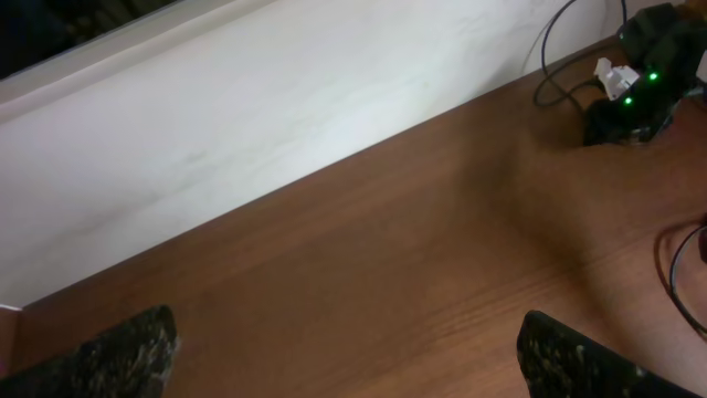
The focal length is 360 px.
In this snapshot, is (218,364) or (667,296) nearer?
(667,296)

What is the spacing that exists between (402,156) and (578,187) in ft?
1.087

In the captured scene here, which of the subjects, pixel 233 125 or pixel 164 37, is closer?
pixel 164 37

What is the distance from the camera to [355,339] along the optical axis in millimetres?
585

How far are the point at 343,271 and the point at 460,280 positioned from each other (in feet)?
0.672

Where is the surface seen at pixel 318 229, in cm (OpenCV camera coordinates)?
(-7.0, 5.8, 71.2)

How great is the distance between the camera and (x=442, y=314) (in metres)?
0.576

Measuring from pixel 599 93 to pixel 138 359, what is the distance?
898 mm

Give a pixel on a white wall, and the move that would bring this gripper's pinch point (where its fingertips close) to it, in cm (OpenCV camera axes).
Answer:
(276, 111), offset (-13.5, -19.0, 53.5)

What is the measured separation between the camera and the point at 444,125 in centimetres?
78.1

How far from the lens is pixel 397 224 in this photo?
67.9 centimetres

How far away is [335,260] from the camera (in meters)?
0.669

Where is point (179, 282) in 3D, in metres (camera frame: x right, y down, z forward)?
(-0.351, 0.165, 0.718)

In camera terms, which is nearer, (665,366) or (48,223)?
(665,366)

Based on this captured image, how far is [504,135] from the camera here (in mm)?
732

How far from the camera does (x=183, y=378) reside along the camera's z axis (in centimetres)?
61.3

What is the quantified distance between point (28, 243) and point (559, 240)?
3.084 ft

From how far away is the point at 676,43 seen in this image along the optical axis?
1.456ft
